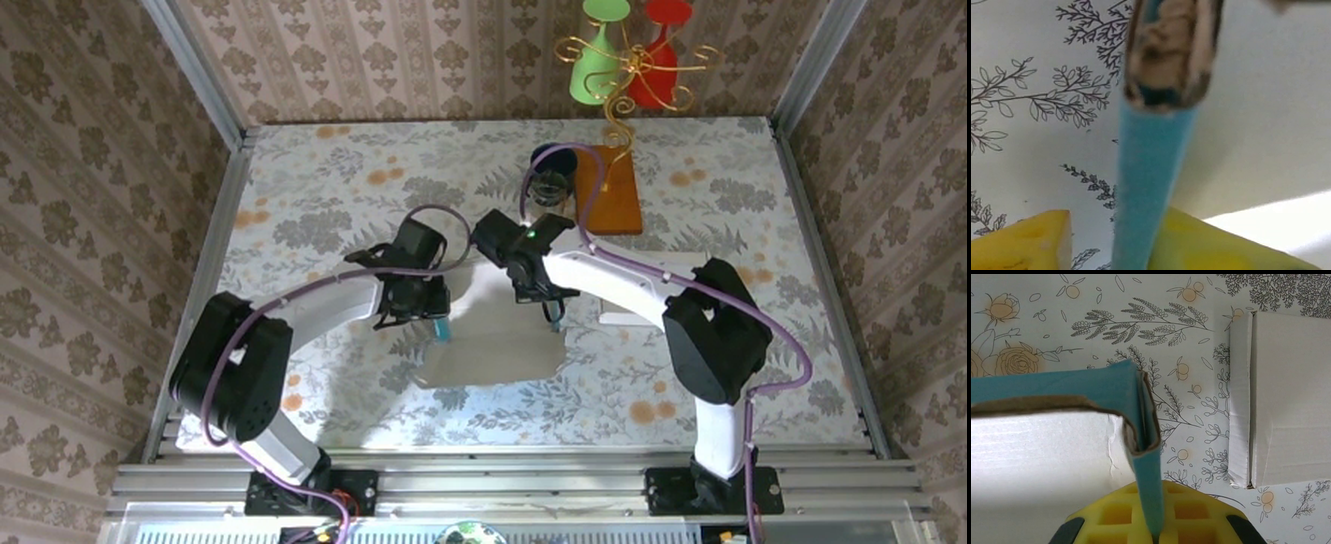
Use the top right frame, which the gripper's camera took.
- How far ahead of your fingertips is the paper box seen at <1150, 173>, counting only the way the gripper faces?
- The forward offset of the paper box seen at <1150, 173> from the gripper's fingertips along the tool axis is 1.2in.
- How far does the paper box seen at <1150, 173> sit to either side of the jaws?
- The lateral offset of the paper box seen at <1150, 173> from the gripper fingertips is 0.6in right.
